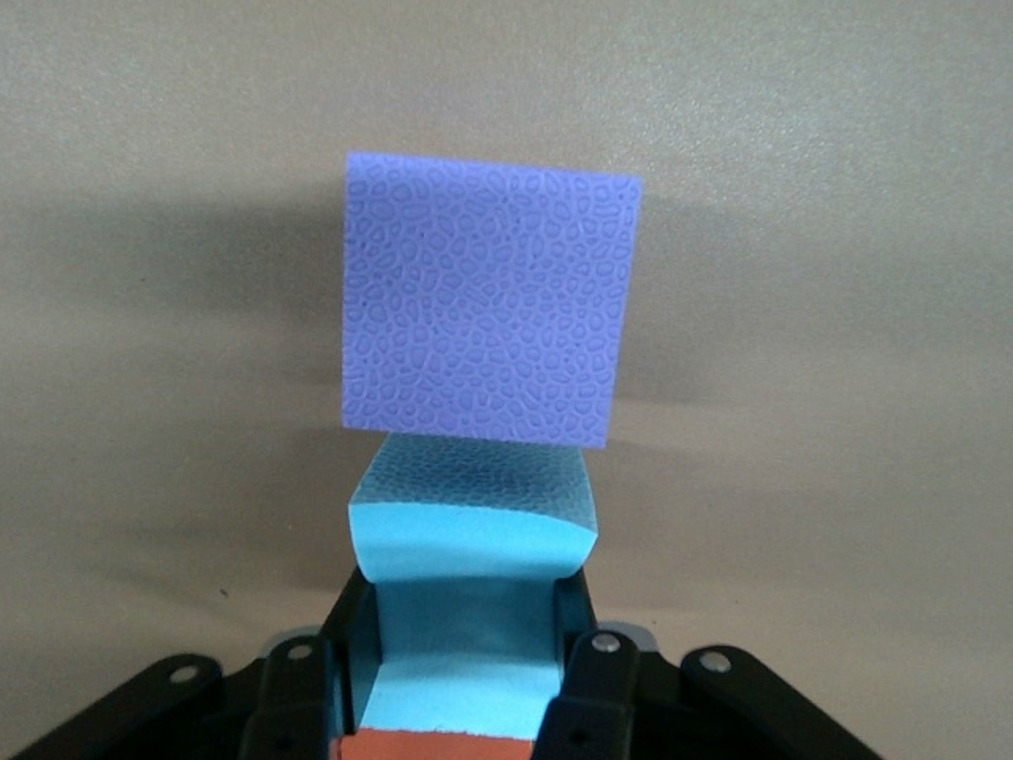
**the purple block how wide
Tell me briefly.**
Roughly 0.054 m.

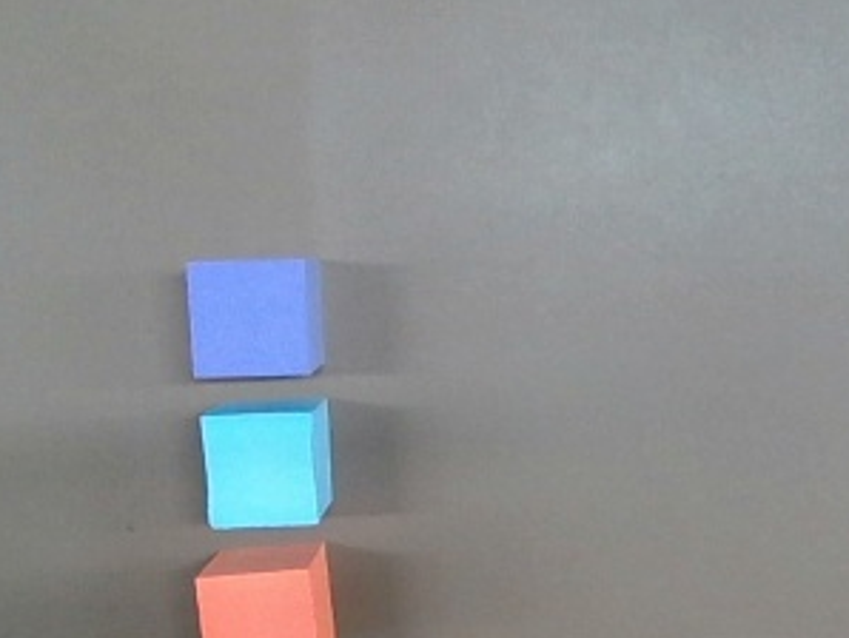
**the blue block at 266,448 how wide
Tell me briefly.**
Roughly 0.064 m.

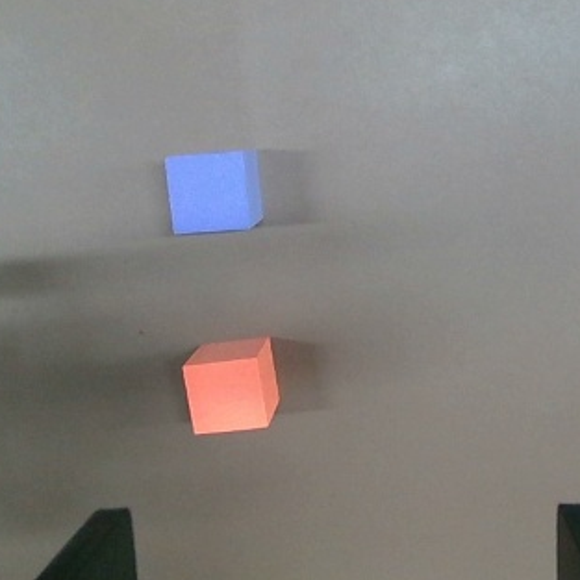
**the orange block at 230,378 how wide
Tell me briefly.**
Roughly 0.072 m.

